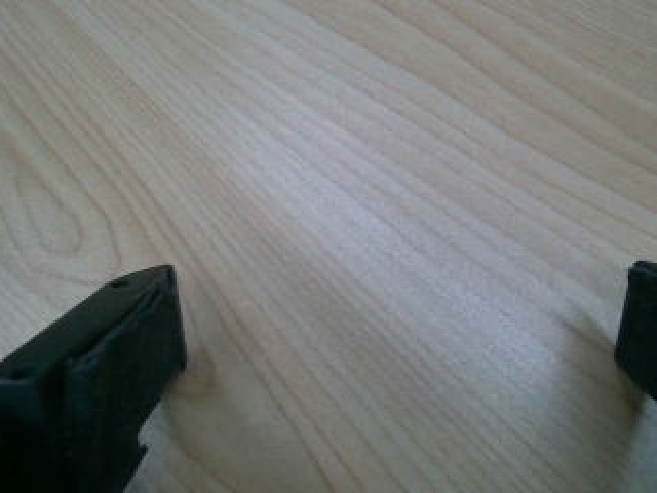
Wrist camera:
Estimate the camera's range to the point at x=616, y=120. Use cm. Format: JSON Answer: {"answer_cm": 12}
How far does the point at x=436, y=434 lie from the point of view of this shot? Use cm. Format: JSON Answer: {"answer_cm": 9}
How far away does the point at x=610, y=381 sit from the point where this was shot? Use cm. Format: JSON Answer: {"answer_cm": 9}
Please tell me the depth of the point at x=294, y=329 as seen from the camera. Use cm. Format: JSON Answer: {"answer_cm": 10}
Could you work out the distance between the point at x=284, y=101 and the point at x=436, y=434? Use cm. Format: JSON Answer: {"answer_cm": 10}
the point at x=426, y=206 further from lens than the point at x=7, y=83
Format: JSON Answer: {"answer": false}
